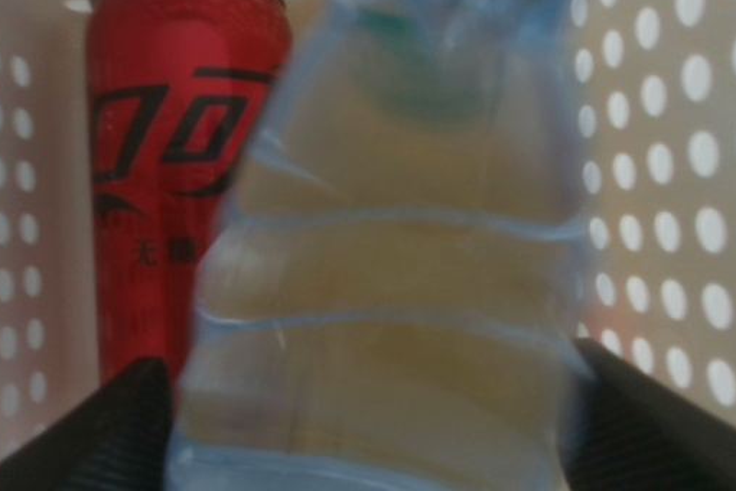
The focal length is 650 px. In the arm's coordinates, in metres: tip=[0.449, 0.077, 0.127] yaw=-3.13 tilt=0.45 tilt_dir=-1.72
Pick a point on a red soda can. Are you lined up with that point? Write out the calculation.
Red soda can: pixel (175, 159)
Going straight down, the gripper lands at: (351, 366)
Offset right in the image ≈ -0.047 m
Offset up in the image ≈ 0.059 m
Image right, in the arm's axes = (cos(yaw), sin(yaw)) = (cos(-3.13), sin(-3.13)) = (-1.000, -0.012)
Image up, in the arm's axes = (-sin(yaw), cos(yaw)) = (0.012, -1.000)
Move = offset right × image right + offset up × image up = -0.047 × (-1.000, -0.012) + 0.059 × (0.012, -1.000) = (0.048, -0.058) m
Target = tip + move = (0.449, 0.077) + (0.048, -0.058) = (0.497, 0.019) m
Distance to move = √(0.048² + (-0.058)²) = 0.075 m
Lined up (within 0.02 m)? 0.075 ≥ 0.02, so no
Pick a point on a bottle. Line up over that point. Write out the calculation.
Bottle: pixel (377, 303)
Going straight down, the gripper lands at: (351, 366)
Offset right in the image ≈ 0.009 m
Offset up in the image ≈ 0.016 m
Image right, in the arm's axes = (cos(yaw), sin(yaw)) = (cos(-3.13), sin(-3.13)) = (-1.000, -0.012)
Image up, in the arm's axes = (-sin(yaw), cos(yaw)) = (0.012, -1.000)
Move = offset right × image right + offset up × image up = 0.009 × (-1.000, -0.012) + 0.016 × (0.012, -1.000) = (-0.009, -0.016) m
Target = tip + move = (0.449, 0.077) + (-0.009, -0.016) = (0.440, 0.061) m
Distance to move = √((-0.009)² + (-0.016)²) = 0.018 m
Lined up already (within 0.02 m)? 0.018 < 0.02, so yes
